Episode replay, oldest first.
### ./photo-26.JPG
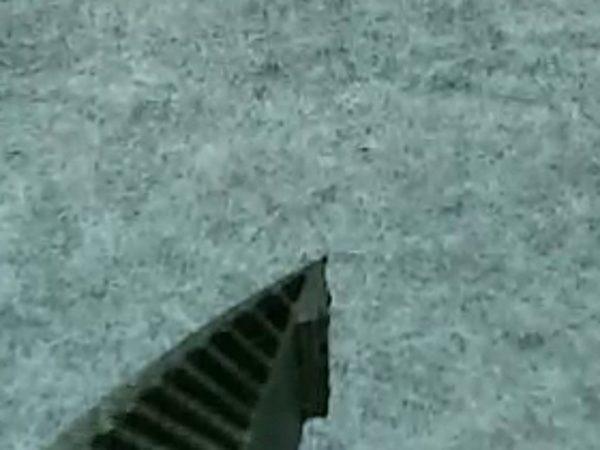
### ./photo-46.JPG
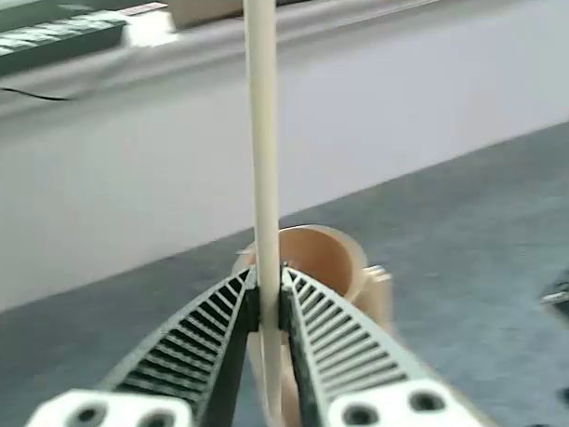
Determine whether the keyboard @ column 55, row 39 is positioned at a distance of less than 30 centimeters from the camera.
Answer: nope
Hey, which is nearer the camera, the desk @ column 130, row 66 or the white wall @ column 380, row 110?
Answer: the desk
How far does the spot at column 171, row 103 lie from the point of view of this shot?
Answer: around 46.5 centimeters
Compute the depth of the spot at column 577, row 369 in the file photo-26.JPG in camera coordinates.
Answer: around 15.4 centimeters
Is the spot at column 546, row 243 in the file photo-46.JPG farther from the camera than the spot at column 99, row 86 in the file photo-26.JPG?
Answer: yep
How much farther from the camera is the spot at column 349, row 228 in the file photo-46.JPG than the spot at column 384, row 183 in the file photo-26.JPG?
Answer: 35.2 centimeters
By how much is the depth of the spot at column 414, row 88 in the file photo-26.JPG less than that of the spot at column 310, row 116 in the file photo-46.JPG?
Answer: 36.1 centimeters
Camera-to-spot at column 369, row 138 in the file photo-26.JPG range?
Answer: around 17.2 centimeters
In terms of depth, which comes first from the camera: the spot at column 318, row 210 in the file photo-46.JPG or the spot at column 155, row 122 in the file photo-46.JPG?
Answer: the spot at column 155, row 122 in the file photo-46.JPG
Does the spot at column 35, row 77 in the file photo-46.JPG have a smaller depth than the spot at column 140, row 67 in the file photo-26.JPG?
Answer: nope
